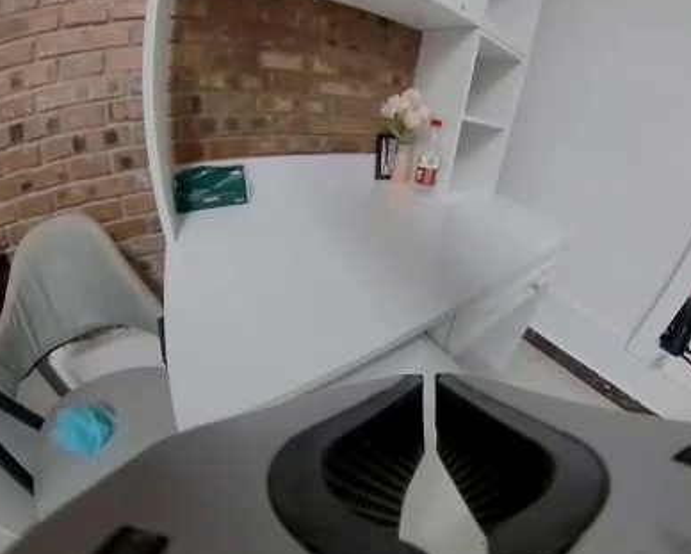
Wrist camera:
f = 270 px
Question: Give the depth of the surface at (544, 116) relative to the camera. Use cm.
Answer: Looks like 80.8 cm.

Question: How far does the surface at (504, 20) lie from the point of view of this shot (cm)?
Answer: The surface at (504, 20) sits about 56.3 cm away.

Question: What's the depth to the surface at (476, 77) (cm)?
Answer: Maybe 76.3 cm.

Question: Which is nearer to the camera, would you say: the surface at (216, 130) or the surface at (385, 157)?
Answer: The surface at (216, 130), it seems.

